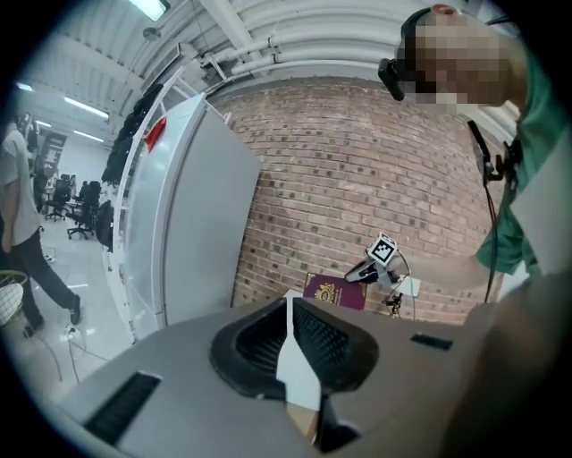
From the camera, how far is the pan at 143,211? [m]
I don't see the pan anywhere in the frame.

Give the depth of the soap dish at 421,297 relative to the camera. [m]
I don't see the soap dish anywhere in the frame.

